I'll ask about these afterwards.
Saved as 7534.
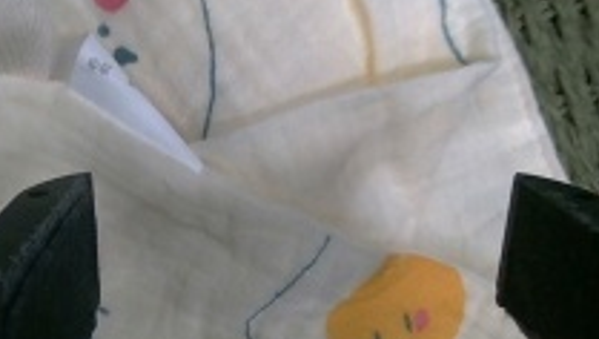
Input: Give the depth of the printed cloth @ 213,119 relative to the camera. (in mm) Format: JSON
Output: {"value_mm": 144}
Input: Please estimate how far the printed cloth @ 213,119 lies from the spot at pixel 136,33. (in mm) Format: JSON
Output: {"value_mm": 27}
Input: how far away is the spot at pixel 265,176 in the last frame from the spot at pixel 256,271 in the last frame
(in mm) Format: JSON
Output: {"value_mm": 22}
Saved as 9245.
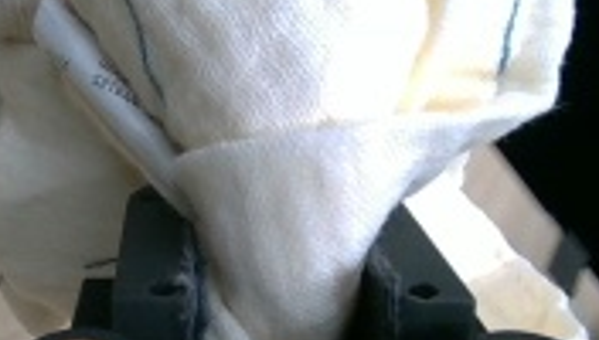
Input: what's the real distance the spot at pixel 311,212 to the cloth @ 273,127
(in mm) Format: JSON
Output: {"value_mm": 10}
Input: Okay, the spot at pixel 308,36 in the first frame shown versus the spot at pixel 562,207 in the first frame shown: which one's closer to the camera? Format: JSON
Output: {"value": "spot at pixel 562,207 in the first frame shown"}
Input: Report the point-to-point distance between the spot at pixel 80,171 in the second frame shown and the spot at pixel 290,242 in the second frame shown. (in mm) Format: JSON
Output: {"value_mm": 35}
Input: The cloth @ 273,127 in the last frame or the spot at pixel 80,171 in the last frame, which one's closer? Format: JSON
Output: {"value": "cloth @ 273,127 in the last frame"}
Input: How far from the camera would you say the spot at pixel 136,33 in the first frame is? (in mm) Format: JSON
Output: {"value_mm": 142}
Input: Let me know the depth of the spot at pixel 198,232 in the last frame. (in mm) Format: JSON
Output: {"value_mm": 86}
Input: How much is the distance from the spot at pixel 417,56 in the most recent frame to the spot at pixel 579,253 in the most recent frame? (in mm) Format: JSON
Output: {"value_mm": 402}
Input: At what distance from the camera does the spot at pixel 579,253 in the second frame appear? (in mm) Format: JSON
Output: {"value_mm": 455}
